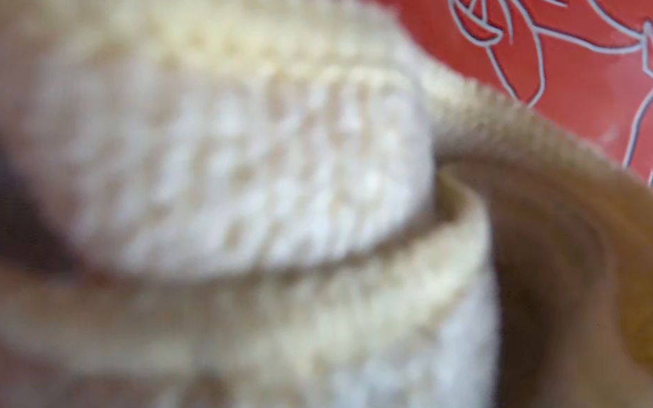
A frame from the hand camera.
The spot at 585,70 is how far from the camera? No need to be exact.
0.55 m
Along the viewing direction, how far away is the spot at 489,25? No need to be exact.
0.57 m
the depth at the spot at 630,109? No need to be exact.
0.54 m
